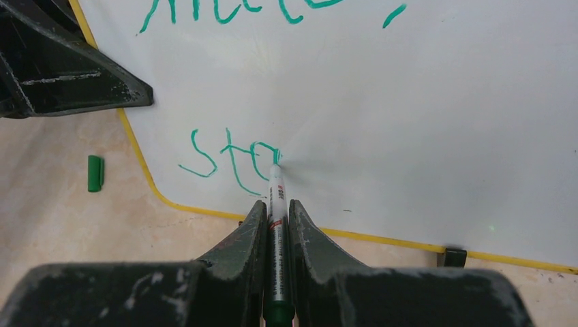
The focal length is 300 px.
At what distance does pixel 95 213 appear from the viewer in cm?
30.8

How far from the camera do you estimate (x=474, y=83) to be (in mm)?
145

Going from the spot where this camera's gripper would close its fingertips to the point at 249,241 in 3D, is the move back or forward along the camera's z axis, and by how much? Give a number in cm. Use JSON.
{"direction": "back", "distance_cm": 5.5}

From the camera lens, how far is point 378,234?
225 mm

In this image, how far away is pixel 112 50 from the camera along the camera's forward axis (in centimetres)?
19.3

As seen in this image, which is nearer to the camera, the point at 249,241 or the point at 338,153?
the point at 249,241

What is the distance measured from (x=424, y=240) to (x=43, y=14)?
0.293 meters

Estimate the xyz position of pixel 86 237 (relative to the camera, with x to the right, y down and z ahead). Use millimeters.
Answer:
(-210, 74, 301)

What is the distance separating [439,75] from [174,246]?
25.9 cm

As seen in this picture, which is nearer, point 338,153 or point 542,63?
point 542,63

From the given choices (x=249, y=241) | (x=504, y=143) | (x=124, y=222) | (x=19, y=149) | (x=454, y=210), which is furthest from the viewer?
(x=19, y=149)

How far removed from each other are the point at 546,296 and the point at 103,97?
1.143 feet

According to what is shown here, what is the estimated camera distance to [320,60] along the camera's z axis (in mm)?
160

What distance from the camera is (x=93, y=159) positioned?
1.043 ft

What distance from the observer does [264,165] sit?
0.215m

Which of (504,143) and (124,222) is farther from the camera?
(124,222)

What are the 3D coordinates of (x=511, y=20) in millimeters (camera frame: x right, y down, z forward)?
(96, -63, 126)

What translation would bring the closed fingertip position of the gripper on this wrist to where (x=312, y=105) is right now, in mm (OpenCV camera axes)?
(18, -56, 28)

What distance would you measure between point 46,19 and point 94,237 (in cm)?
21.0

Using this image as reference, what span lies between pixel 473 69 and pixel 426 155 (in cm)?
5.4

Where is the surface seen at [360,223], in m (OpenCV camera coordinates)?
(0.054, 0.044, 0.223)

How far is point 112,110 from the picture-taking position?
347 mm

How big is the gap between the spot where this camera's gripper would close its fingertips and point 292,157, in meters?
0.061

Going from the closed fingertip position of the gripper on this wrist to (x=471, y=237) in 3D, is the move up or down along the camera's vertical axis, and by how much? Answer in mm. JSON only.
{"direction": "down", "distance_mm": 30}

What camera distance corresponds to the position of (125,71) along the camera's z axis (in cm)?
19.5

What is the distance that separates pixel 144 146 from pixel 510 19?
0.248 m

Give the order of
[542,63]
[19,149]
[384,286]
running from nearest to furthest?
[384,286] < [542,63] < [19,149]
